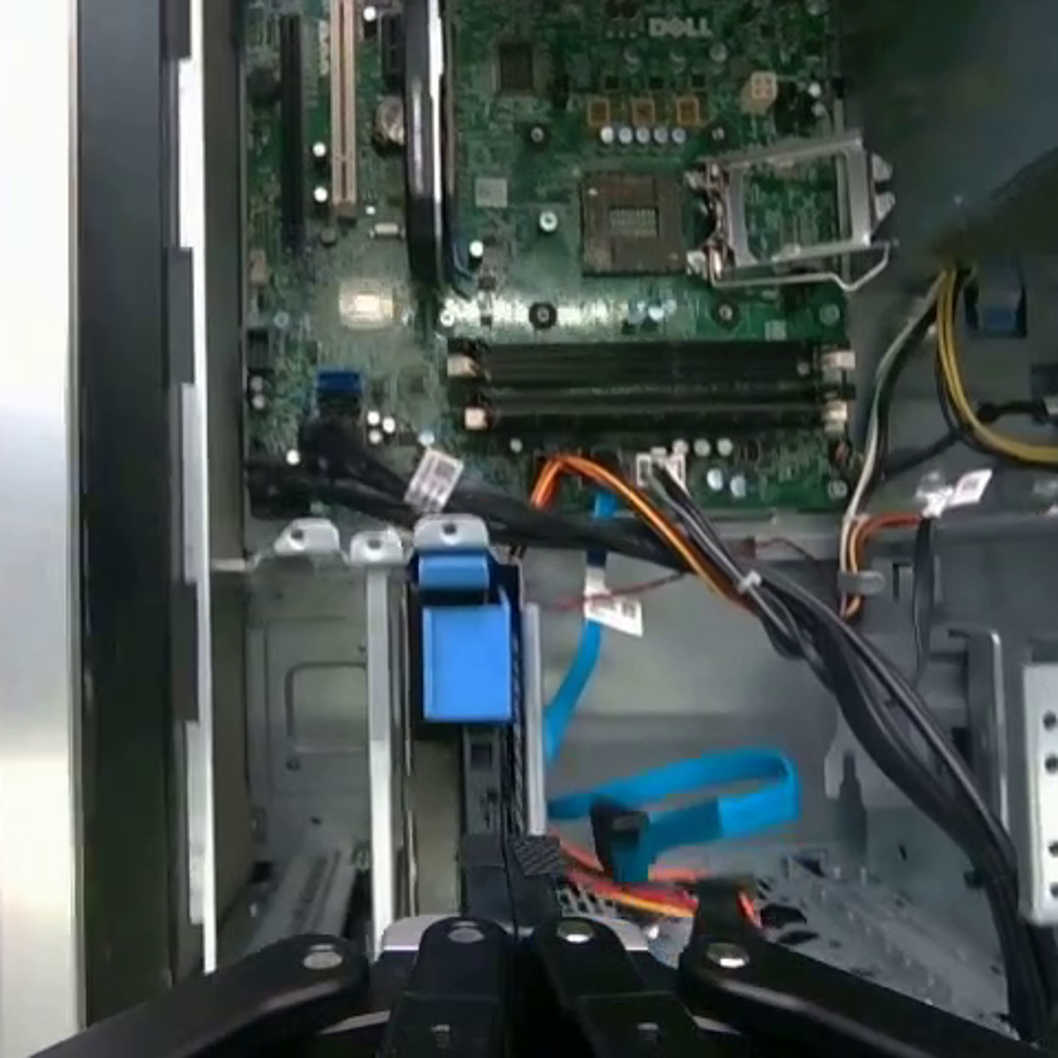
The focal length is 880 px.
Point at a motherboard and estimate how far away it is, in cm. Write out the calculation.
Position in the image: (490, 285)
Opposite edges: (247, 257), (790, 257)
Size in pixels = 790 − 247 = 543 px
Actual size ≈ 21.4 cm
Distance = focal length × actual size / size in pixels = 880 × 21.4 / 543 = 34.7 cm
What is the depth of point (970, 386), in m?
0.37
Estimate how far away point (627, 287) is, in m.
0.36
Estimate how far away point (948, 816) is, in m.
0.24
